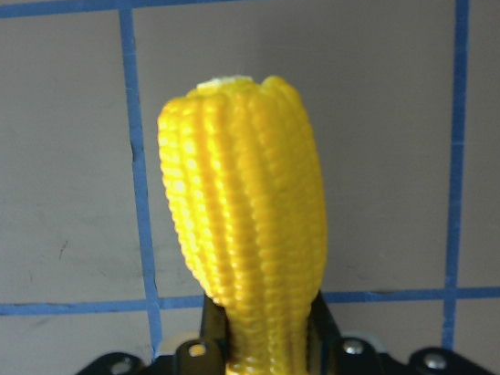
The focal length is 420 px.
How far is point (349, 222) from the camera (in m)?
0.328
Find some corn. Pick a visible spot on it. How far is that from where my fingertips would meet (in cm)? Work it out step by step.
Where the fingertips would meet: at (261, 313), depth ≈ 16.0 cm
Corn: at (243, 183), depth ≈ 12.0 cm
Forward = object depth - fingertip depth = 12.0 - 16.0 = -4.0 cm
Right of the fingertips ≈ -0.8 cm
Down from the fingertips ≈ -5.2 cm
Total distance = √(forward² + right² + down²) = √((-4.0)² + (-0.8)² + (-5.2)²) = 6.6 cm
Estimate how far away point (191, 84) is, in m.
0.314
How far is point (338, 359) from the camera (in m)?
0.108
